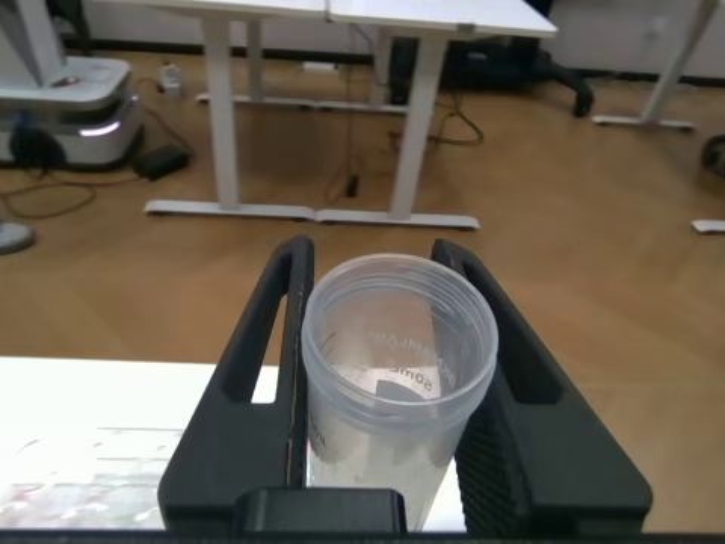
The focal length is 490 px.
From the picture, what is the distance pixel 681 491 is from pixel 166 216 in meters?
1.65

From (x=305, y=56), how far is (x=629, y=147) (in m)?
1.87

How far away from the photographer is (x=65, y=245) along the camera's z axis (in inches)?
59.25

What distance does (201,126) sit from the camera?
2184mm

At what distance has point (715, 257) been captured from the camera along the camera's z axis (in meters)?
1.83

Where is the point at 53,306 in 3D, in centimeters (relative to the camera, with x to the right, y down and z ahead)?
(-86.5, 9.5, 131.5)

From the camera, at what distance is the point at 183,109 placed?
7.524ft

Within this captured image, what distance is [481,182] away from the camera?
2.06m

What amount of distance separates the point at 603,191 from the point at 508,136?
52.9 centimetres

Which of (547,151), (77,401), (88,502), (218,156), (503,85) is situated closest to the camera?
(88,502)

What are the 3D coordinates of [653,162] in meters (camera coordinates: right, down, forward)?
(1.354, -0.511, 2.360)

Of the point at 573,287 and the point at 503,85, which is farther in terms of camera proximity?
the point at 503,85

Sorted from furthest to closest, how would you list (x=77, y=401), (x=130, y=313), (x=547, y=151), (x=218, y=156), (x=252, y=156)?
(x=547, y=151)
(x=252, y=156)
(x=218, y=156)
(x=130, y=313)
(x=77, y=401)

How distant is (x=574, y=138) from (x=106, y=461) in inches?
102.72

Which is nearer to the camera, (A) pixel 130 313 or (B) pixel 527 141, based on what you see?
(A) pixel 130 313

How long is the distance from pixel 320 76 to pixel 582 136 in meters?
1.42

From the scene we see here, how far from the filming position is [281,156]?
2049mm

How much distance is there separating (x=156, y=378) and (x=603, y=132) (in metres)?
2.70

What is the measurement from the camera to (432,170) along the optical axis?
2.10 m

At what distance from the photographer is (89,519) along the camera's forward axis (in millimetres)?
240

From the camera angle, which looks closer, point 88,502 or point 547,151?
point 88,502

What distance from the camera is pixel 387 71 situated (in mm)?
2352

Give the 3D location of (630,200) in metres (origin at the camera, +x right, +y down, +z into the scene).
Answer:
(1.102, -0.295, 2.080)
